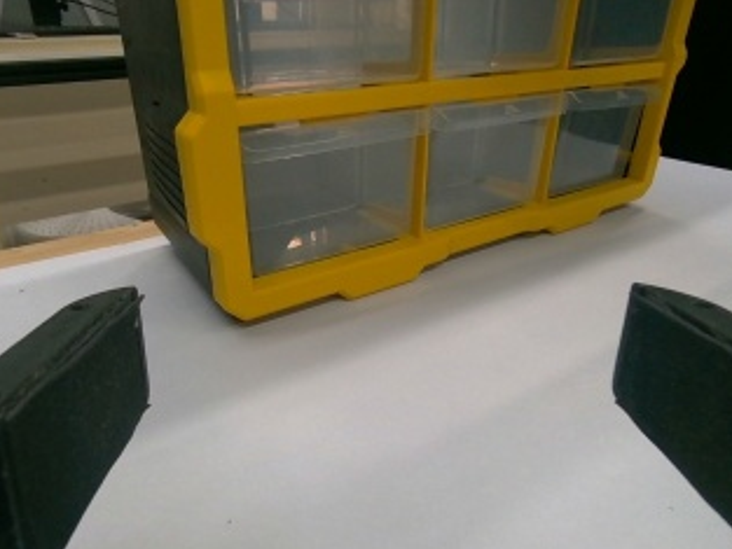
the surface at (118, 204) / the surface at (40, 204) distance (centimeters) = 18.8
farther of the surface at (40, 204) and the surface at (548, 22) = surface at (40, 204)
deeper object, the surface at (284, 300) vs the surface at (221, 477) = surface at (284, 300)
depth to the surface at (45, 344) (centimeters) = 7.1
